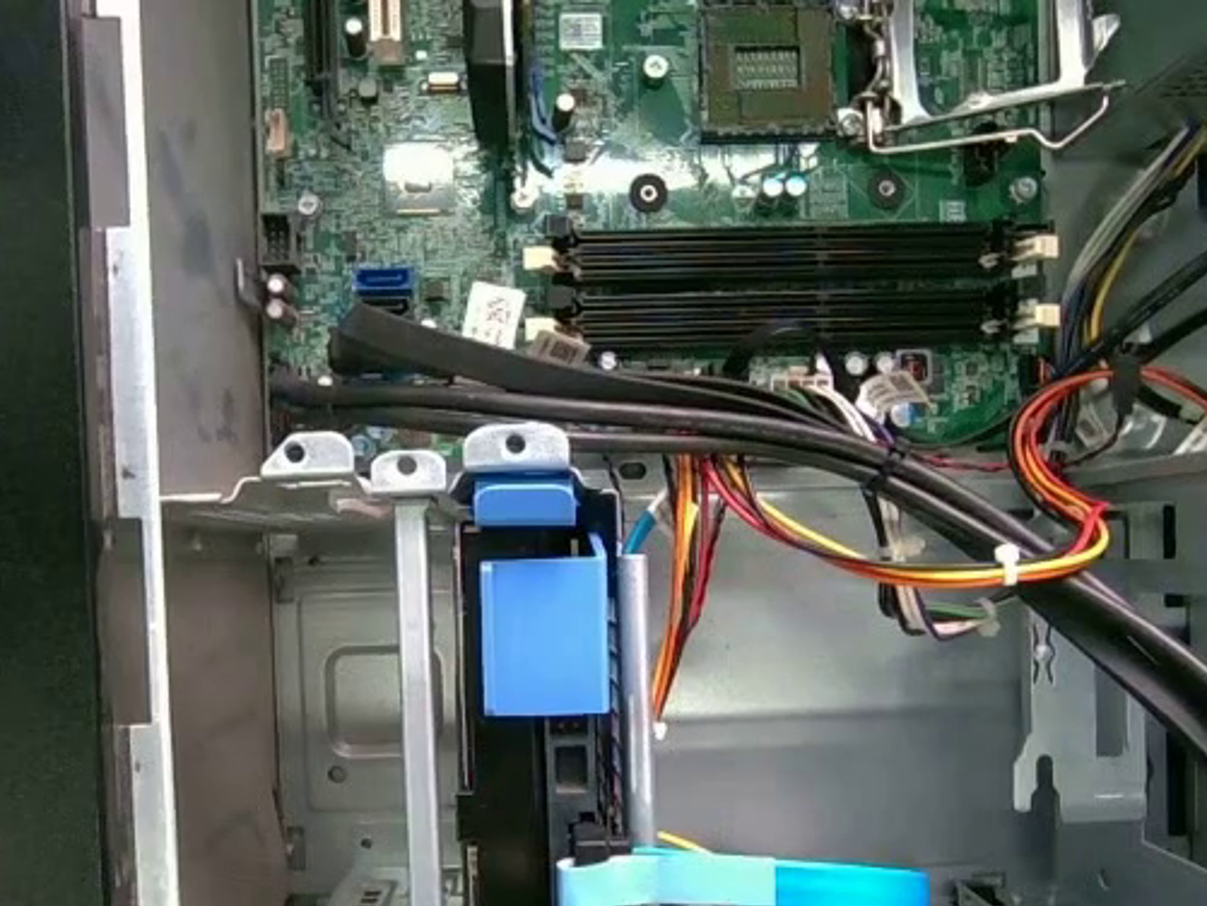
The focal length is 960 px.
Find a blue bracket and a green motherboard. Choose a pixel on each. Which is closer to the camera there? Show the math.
Blue bracket: at (644, 878), depth ≈ 15.7 cm
Green motherboard: at (377, 167), depth ≈ 29.3 cm
Depths: 15.7 < 29.3
Closer: blue bracket
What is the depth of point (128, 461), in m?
0.146
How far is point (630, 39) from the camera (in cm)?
29.5
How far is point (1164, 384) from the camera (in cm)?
25.7
